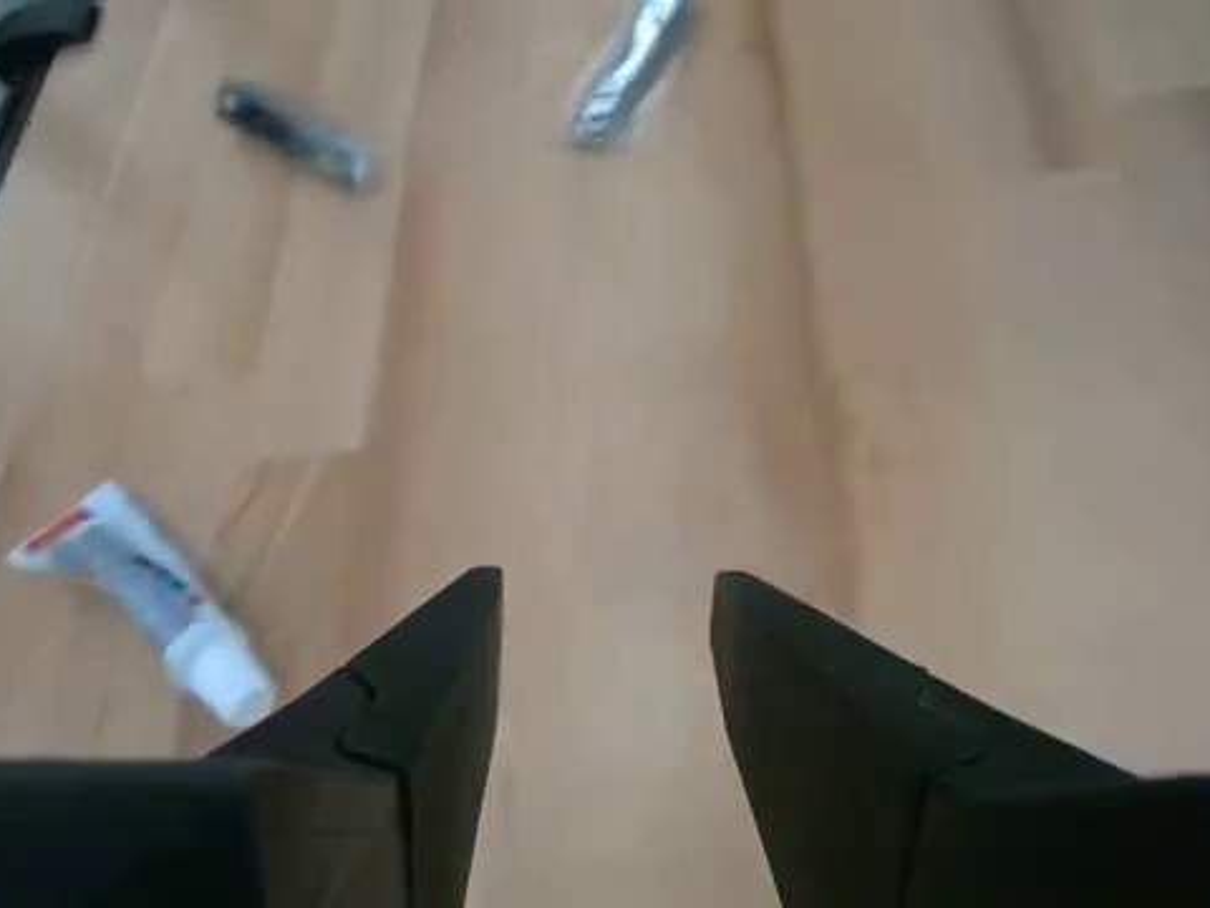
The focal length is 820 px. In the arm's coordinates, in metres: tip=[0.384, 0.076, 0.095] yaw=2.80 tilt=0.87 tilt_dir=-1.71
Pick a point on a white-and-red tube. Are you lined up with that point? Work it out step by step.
White-and-red tube: pixel (149, 601)
Going straight down, the gripper lands at: (687, 726)
Offset right in the image: about -0.143 m
Offset up in the image: about 0.036 m
Image right, in the arm's axes = (cos(yaw), sin(yaw)) = (cos(2.80), sin(2.80)) = (-0.942, 0.335)
Image up, in the arm's axes = (-sin(yaw), cos(yaw)) = (-0.335, -0.942)
Move = offset right * image right + offset up * image up = -0.143 * (-0.942, 0.335) + 0.036 * (-0.335, -0.942) = (0.123, -0.082) m
New position = tip + move = (0.384, 0.076) + (0.123, -0.082) = (0.507, -0.006) m
Length of the move = sqrt(0.123^2 + (-0.082)^2) = 0.148 m
Lined up (within 0.02 m)? 0.148 >= 0.02, so no
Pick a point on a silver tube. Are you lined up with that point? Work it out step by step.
Silver tube: pixel (626, 74)
Going straight down, the gripper lands at: (687, 726)
Offset right in the image: about -0.003 m
Offset up in the image: about 0.218 m
Image right, in the arm's axes = (cos(yaw), sin(yaw)) = (cos(2.80), sin(2.80)) = (-0.942, 0.335)
Image up, in the arm's axes = (-sin(yaw), cos(yaw)) = (-0.335, -0.942)
Move = offset right * image right + offset up * image up = -0.003 * (-0.942, 0.335) + 0.218 * (-0.335, -0.942) = (-0.070, -0.206) m
New position = tip + move = (0.384, 0.076) + (-0.070, -0.206) = (0.314, -0.130) m
Length of the move = sqrt((-0.070)^2 + (-0.206)^2) = 0.218 m
Lined up (within 0.02 m)? 0.218 >= 0.02, so no
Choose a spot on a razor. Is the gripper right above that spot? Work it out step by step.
Razor: pixel (293, 134)
Going straight down, the gripper lands at: (687, 726)
Offset right in the image: about -0.128 m
Offset up in the image: about 0.217 m
Image right, in the arm's axes = (cos(yaw), sin(yaw)) = (cos(2.80), sin(2.80)) = (-0.942, 0.335)
Image up, in the arm's axes = (-sin(yaw), cos(yaw)) = (-0.335, -0.942)
Move = offset right * image right + offset up * image up = -0.128 * (-0.942, 0.335) + 0.217 * (-0.335, -0.942) = (0.048, -0.247) m
New position = tip + move = (0.384, 0.076) + (0.048, -0.247) = (0.432, -0.171) m
Length of the move = sqrt(0.048^2 + (-0.247)^2) = 0.252 m
Lined up (within 0.02 m)? 0.252 >= 0.02, so no
